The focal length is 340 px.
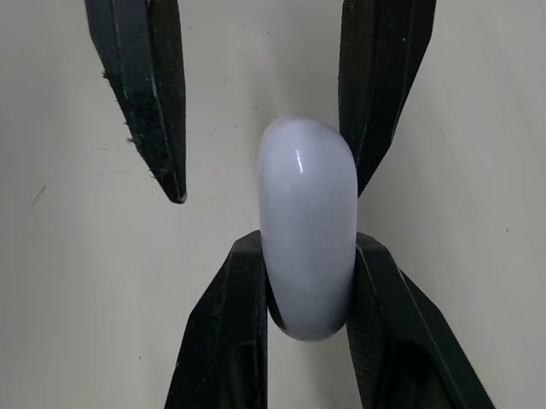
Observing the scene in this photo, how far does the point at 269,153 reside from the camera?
0.067 meters

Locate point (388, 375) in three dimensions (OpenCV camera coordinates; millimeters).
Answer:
(21, 32, 62)

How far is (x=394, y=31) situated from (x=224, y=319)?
67 millimetres

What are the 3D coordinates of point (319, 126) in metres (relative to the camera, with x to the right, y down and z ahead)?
(0.009, -0.016, 0.068)

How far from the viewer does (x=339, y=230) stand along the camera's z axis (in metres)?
0.067

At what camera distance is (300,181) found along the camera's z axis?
0.064 m

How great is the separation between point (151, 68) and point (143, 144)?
0.016m

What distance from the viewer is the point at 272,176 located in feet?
0.217

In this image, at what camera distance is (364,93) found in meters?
0.076

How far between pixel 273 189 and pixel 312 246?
0.014 metres

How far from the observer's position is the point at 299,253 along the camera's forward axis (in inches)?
2.64

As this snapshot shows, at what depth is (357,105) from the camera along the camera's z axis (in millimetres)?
80

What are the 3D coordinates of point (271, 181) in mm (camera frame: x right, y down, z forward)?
(-1, -5, 66)

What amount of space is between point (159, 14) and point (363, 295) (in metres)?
0.072

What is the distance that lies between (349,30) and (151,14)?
0.150ft

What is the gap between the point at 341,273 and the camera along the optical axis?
0.231 feet

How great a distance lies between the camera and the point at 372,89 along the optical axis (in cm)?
7.3
